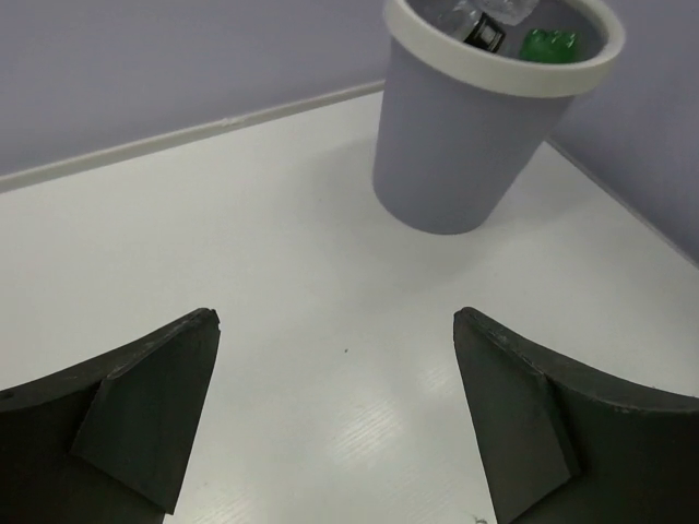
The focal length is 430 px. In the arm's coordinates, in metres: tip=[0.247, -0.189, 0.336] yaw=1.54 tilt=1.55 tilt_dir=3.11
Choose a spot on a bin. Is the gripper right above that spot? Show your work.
Bin: at (470, 111)
Spot straight below the gripper: (303, 493)
Gap right in the picture ≈ 0.140 m
Gap up in the picture ≈ 0.312 m
Picture right, in the arm's axes = (cos(yaw), sin(yaw)) = (cos(1.54), sin(1.54)) = (0.031, 1.000)
Picture up, in the arm's axes = (-sin(yaw), cos(yaw)) = (-1.000, 0.031)
Move = gap right × picture right + gap up × picture up = 0.140 × (0.031, 1.000) + 0.312 × (-1.000, 0.031) = (-0.308, 0.150) m
New position = tip + move = (0.247, -0.189) + (-0.308, 0.150) = (-0.061, -0.039) m
Distance to move = √((-0.308)² + 0.150²) = 0.343 m
Lined up (within 0.02 m)? 0.343 ≥ 0.02, so no
